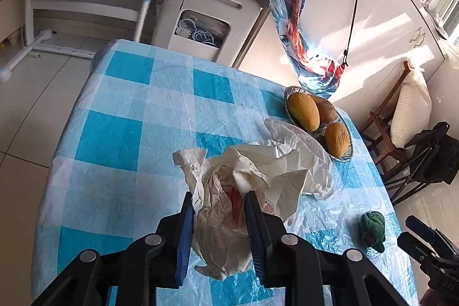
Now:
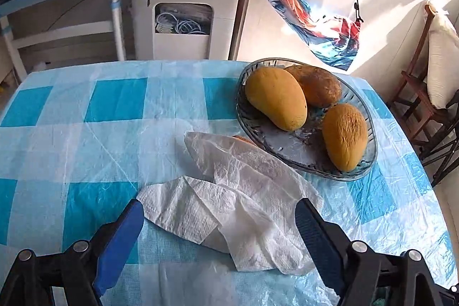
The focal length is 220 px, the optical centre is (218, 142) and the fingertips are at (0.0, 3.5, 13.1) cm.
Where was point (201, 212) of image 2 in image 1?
[283, 157]
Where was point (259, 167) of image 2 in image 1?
[305, 142]
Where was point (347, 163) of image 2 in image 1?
[338, 153]
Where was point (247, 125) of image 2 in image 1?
[293, 122]
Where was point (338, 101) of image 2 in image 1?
[334, 120]
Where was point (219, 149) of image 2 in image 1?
[287, 129]
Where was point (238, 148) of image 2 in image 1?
[296, 131]
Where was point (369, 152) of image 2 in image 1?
[348, 152]
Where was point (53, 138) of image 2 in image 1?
[171, 99]
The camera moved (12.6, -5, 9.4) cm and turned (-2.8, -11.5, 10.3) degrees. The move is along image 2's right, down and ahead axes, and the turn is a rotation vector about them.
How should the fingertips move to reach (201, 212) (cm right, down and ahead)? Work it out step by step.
In image 1: (283, 157)
Lens distortion: small
With the camera's turn undone = (283, 157) rotated by (2.8, 11.5, -10.3) degrees = (335, 130)
Shift in x = 335 - 201 = 134 px
Pixels from centre = 335 - 218 = 117 px
Depth = (focal length * move right - pixels from centre * move ahead) / shift = (220 * 12.6 - 117 * 9.4) / 134 = (2772 - 1099.8) / 134 = 1672.2 / 134 = 12.5 cm
Right of the camera = (x - centre x) * depth / focal length = (201 - 218) * 12.5 / 220 = -1.0 cm
Down from the camera = (y - centre y) * depth / focal length = (212 - 142) * 12.5 / 220 = 4.0 cm
From the fingertips = (right, down, depth) - fingertips = (-1.0, 4.0, 12.5) - (0.0, 3.5, 13.1) = (-1.0, 0.5, -0.6) cm
Between the fingers? yes
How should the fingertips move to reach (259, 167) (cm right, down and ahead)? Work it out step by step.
In image 1: (305, 142)
Lens distortion: too large to triangulate
Estimated depth ~ 13.9 cm
Right of the camera = (x - centre x) * depth / focal length = (259 - 218) * 13.9 / 220 = 2.6 cm
Down from the camera = (y - centre y) * depth / focal length = (167 - 142) * 13.9 / 220 = 1.6 cm
From the fingertips = (right, down, depth) - fingertips = (2.6, 1.6, 13.9) - (0.0, 3.5, 13.1) = (2.6, -1.9, 0.8) cm
Between the fingers? maybe
